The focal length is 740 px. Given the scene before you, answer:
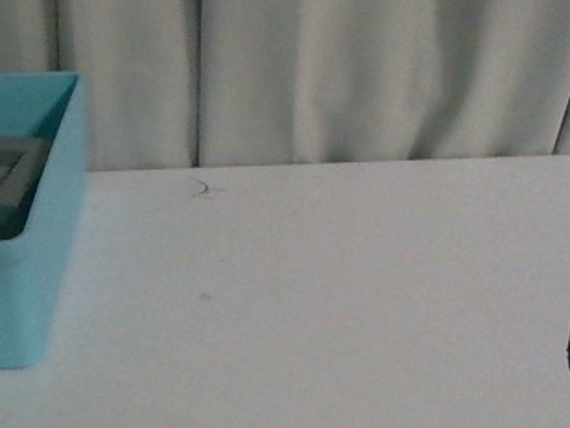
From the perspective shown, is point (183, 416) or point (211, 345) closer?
point (183, 416)

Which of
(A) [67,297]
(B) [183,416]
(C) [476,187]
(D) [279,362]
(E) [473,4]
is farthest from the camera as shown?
(C) [476,187]

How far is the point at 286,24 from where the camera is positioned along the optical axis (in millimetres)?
582

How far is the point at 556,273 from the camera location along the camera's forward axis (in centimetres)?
56.2

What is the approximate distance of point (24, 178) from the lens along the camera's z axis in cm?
47.3

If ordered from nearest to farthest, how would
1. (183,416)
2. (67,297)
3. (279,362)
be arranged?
(183,416)
(279,362)
(67,297)

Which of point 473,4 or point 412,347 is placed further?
point 473,4

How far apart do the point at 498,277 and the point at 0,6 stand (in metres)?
0.424

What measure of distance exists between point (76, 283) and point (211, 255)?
10.3cm

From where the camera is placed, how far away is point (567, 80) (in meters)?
0.654

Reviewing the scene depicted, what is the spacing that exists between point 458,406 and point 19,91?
397 mm

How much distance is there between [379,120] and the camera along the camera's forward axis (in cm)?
66.2

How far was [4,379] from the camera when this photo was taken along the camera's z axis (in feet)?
1.443

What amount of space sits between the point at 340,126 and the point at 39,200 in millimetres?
323

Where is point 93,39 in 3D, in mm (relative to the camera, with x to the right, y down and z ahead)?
(-154, -140, 572)

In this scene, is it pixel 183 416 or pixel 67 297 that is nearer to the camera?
pixel 183 416

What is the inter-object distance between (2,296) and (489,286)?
0.334 metres

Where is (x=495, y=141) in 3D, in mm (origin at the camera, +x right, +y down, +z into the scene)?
(188, -67, 694)

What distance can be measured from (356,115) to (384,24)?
0.088 metres

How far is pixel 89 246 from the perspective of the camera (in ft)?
1.823

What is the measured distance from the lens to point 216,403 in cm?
43.8

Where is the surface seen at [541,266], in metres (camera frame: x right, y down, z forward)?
(0.185, 0.037, 0.567)

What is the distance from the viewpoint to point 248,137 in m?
0.651
